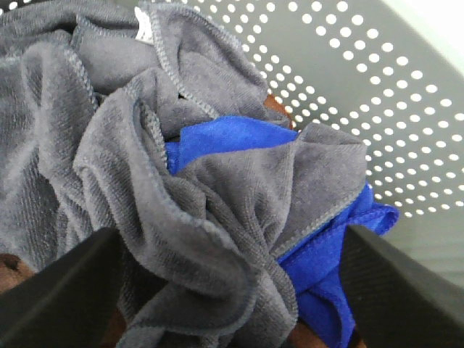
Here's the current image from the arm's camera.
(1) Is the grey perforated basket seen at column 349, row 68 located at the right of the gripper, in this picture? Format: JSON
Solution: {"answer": true}
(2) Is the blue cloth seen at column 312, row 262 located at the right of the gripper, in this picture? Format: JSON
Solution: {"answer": true}
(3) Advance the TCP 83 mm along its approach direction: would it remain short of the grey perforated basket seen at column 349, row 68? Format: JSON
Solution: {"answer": true}
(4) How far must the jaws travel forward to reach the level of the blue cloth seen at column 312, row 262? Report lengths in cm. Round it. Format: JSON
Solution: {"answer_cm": 7}
